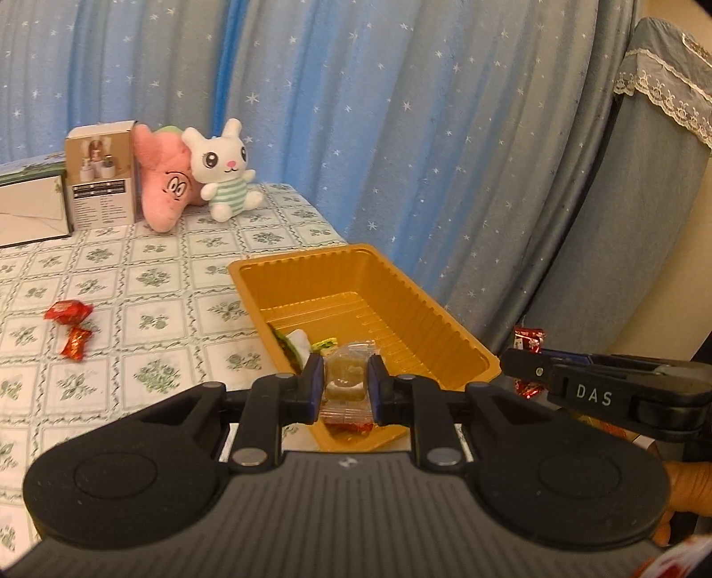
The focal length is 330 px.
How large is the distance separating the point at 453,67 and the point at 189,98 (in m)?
0.70

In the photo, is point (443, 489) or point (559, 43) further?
point (559, 43)

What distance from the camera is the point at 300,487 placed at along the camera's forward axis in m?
0.05

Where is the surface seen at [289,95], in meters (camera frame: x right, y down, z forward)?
(-0.139, -0.447, 0.703)

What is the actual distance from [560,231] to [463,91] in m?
0.63

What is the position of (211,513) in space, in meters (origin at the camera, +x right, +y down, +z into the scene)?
(-0.023, 0.039, 0.042)

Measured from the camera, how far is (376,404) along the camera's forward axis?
9.9cm

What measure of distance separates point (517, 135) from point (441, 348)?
2.975 ft

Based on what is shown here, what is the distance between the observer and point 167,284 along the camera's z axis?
423mm

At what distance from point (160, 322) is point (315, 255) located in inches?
8.81

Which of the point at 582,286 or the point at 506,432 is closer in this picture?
the point at 506,432

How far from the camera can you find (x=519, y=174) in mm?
979

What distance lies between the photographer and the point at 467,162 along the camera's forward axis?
97.7cm

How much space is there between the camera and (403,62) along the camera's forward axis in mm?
746

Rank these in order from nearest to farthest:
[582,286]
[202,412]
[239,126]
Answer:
[202,412], [239,126], [582,286]

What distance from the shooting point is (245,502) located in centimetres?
4.7

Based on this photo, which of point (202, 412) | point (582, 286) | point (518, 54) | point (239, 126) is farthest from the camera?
point (582, 286)

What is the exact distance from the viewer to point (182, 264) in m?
0.47

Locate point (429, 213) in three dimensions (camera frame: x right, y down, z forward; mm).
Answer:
(272, -227, 1074)

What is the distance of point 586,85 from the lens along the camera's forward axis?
77.1 centimetres

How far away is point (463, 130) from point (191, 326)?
922 mm

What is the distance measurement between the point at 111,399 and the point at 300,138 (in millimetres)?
761

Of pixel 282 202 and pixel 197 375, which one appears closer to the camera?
pixel 197 375
